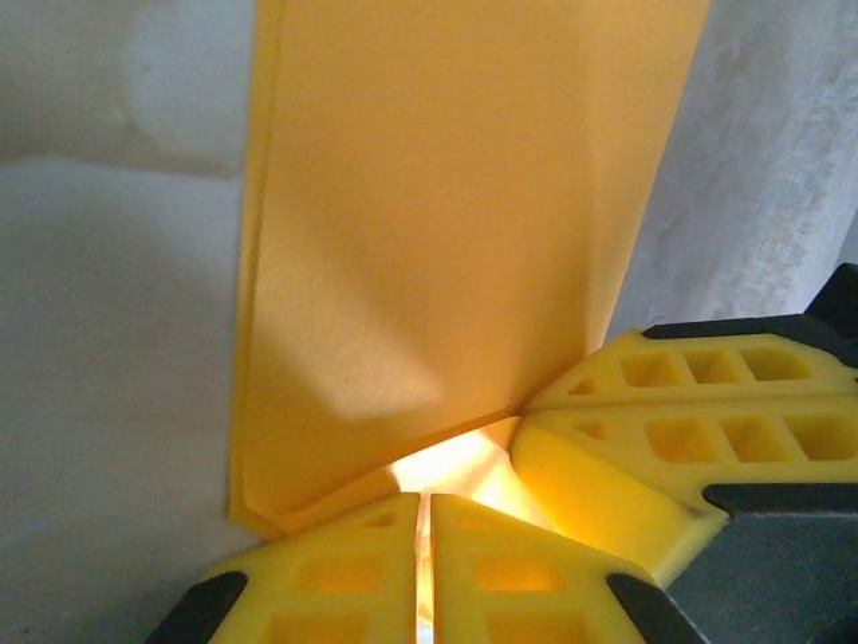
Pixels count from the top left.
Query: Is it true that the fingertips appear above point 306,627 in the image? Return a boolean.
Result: true
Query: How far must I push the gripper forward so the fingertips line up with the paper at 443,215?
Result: 0.2 in
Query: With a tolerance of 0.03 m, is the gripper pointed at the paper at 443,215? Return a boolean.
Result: false
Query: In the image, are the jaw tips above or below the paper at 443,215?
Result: below
